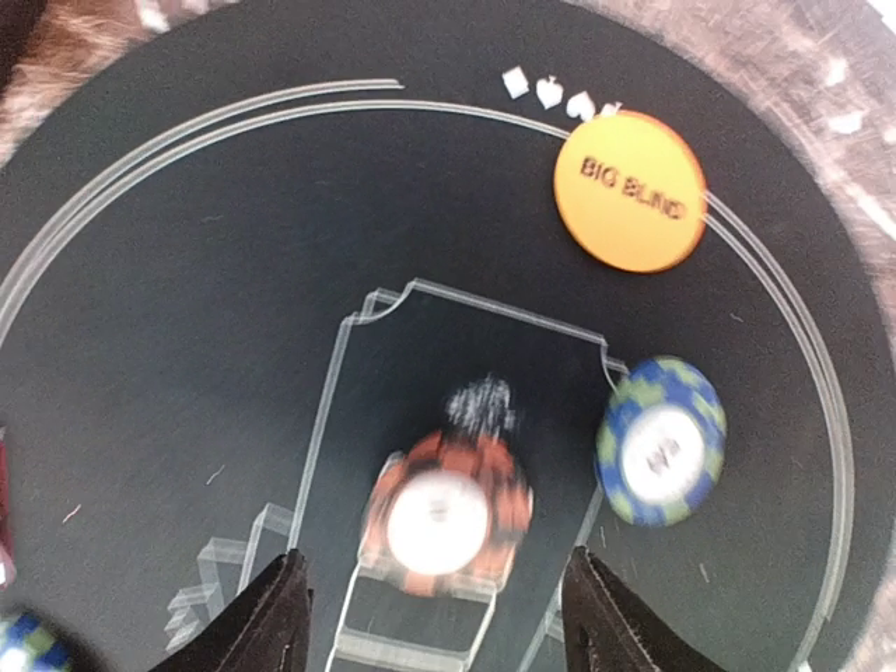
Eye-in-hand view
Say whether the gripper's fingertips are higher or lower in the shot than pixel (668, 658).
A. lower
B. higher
B.
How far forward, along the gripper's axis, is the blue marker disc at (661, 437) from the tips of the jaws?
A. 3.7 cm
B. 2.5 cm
A.
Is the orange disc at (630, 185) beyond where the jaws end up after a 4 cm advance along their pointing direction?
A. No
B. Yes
B.
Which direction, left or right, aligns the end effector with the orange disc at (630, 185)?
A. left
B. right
B.
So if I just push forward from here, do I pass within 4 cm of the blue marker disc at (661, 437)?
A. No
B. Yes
A.
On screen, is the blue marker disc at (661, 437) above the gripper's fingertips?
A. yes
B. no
A.
